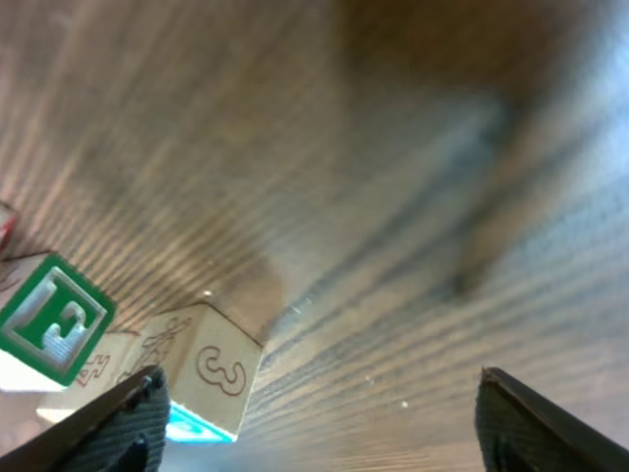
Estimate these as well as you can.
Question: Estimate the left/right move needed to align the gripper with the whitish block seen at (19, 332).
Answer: left 8.1 centimetres

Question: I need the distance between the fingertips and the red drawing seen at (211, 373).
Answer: 4.4 centimetres

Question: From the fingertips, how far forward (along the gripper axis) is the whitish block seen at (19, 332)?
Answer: 1.9 centimetres

